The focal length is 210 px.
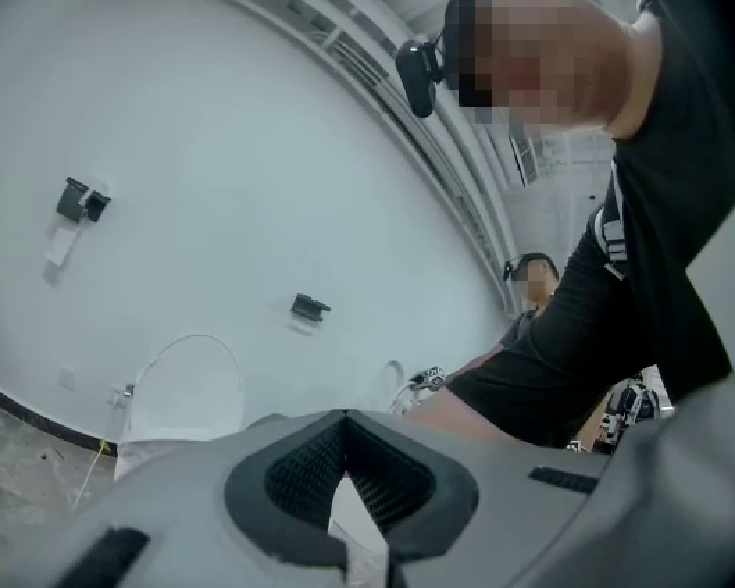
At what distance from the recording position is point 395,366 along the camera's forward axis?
118.5 cm

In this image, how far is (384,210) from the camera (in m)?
1.418

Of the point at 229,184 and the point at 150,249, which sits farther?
the point at 229,184

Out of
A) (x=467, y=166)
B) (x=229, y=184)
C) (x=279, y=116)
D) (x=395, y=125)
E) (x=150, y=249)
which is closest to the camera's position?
(x=150, y=249)

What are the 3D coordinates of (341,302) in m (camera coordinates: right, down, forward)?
(-0.154, 0.048, 1.221)

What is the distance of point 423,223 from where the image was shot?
1731 mm

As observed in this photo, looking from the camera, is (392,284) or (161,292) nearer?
(161,292)

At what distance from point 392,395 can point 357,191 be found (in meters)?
1.239

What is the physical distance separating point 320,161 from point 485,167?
1.284 metres

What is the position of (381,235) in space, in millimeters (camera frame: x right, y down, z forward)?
(97, -396, 1410)

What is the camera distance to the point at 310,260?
107.1 cm

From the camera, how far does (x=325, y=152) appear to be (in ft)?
3.537

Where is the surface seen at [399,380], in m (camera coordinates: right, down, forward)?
(0.194, 0.500, 1.167)

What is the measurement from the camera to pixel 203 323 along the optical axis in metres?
0.734

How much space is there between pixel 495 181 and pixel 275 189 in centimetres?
172.3

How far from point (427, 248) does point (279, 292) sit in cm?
131.2

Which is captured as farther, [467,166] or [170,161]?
[467,166]

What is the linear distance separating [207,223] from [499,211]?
2.243 metres

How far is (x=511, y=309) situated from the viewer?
3474 mm

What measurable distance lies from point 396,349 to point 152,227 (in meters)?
1.655

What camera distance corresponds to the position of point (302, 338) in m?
1.064

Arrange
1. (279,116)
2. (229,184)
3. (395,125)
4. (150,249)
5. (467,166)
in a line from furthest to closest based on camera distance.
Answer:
(467,166), (395,125), (279,116), (229,184), (150,249)

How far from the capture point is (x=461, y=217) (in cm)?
205.4
